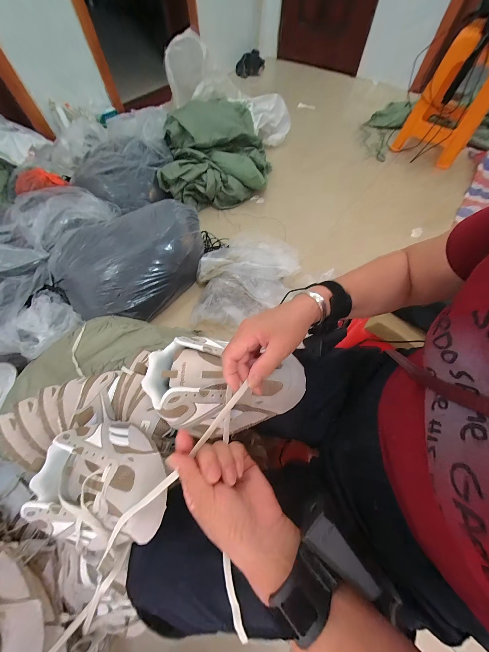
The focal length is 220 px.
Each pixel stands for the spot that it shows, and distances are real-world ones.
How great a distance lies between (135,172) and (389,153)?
153.1 centimetres

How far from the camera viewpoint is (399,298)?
312 mm

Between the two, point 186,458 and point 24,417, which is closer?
point 186,458

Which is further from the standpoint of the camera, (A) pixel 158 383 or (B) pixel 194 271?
(B) pixel 194 271

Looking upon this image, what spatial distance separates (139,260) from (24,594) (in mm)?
758

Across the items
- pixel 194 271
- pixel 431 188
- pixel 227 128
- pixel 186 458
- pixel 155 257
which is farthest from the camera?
pixel 431 188

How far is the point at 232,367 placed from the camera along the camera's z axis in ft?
0.84

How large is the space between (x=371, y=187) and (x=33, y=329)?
1748mm

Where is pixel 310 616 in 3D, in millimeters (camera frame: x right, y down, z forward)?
(50, 218, 166)

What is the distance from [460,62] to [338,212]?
1011 millimetres

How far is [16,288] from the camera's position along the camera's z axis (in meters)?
0.78

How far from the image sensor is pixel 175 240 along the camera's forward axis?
2.692 ft

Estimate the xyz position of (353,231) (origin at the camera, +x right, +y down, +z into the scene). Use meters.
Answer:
(0.682, -0.593, 1.387)

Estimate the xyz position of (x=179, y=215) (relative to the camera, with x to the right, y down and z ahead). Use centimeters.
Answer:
(-24.8, -41.8, 83.9)

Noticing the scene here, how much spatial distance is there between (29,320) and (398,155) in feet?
6.56

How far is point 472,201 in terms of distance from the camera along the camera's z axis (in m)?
1.19

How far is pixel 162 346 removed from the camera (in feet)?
1.93

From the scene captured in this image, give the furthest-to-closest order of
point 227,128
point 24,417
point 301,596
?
point 227,128 > point 24,417 > point 301,596

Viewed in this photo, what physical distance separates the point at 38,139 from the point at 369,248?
6.547ft

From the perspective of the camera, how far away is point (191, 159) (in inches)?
40.25

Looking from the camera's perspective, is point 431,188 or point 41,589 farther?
point 431,188

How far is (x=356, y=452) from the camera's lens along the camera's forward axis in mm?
323

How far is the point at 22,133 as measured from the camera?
3.759ft
